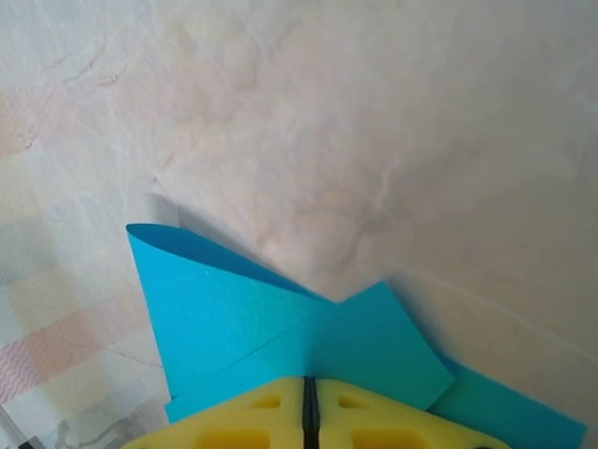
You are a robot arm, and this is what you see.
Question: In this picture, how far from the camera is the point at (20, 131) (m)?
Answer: About 0.157 m

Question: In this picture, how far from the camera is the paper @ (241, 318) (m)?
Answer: About 0.097 m

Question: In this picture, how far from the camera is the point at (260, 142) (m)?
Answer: About 0.078 m

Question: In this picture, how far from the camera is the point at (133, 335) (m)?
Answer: About 0.154 m

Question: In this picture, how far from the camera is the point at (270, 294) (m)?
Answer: About 0.087 m

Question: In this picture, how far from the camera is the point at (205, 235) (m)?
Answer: About 0.100 m

